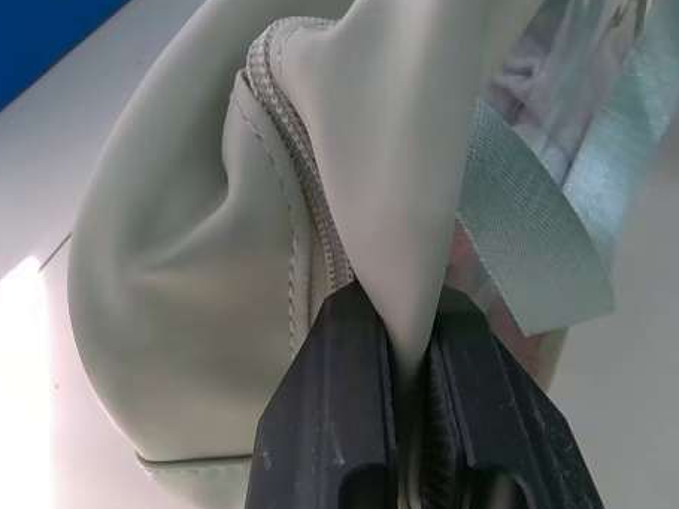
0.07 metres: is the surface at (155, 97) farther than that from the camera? Yes.
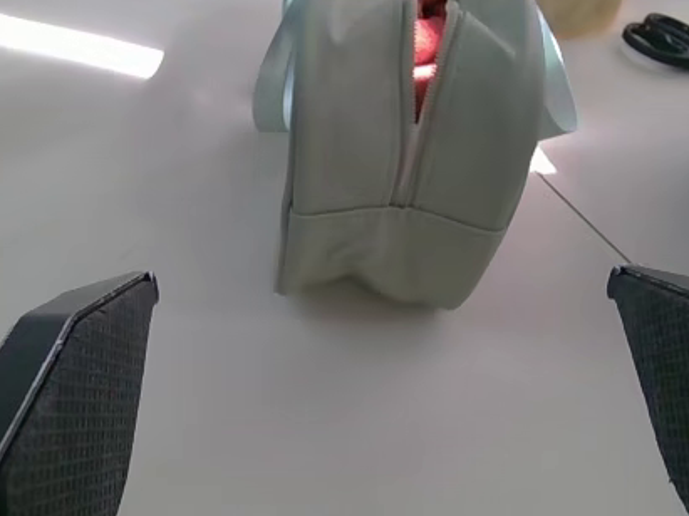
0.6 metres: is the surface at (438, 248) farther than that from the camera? No.
